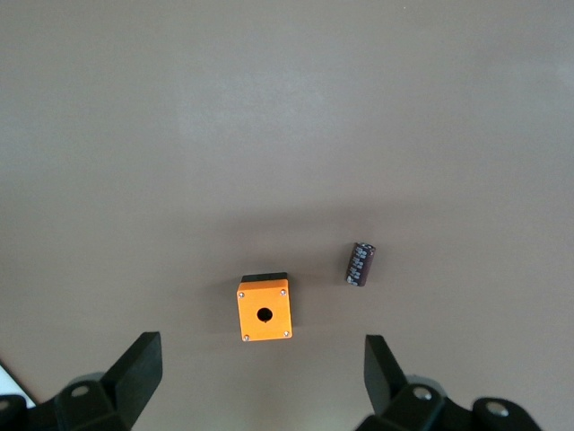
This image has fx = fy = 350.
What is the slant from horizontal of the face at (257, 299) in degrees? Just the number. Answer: 2
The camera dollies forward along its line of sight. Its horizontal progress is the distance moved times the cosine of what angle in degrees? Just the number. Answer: 79
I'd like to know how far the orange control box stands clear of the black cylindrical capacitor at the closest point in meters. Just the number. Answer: 0.091
